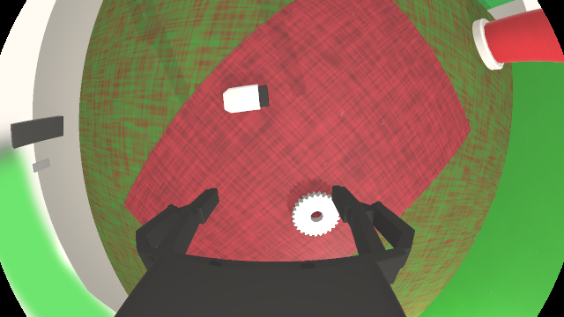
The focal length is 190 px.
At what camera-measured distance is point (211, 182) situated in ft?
0.633

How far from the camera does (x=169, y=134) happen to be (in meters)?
0.181

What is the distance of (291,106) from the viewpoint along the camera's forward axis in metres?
0.173

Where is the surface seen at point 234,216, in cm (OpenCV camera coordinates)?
(-5.4, 6.6, 20.2)

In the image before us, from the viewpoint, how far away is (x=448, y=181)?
7.46 inches

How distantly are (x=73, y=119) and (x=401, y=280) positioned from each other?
2575 millimetres

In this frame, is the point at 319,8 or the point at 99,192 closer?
the point at 319,8

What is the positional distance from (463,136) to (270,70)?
272 millimetres

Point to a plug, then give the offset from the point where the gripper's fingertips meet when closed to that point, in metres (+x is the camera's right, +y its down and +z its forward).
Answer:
[246,98], offset (-0.027, -0.085, 0.016)

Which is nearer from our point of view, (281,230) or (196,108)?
(196,108)

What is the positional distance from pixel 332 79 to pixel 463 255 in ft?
1.499

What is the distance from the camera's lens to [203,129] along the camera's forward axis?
7.07 inches

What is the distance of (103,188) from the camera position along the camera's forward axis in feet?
0.667

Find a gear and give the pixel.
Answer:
(311, 206)

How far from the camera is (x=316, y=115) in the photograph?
17.5cm

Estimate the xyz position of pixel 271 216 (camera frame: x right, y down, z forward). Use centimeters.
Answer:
(-1.1, 6.4, 20.1)

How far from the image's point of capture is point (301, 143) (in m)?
0.181

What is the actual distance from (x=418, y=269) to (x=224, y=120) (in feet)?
1.267
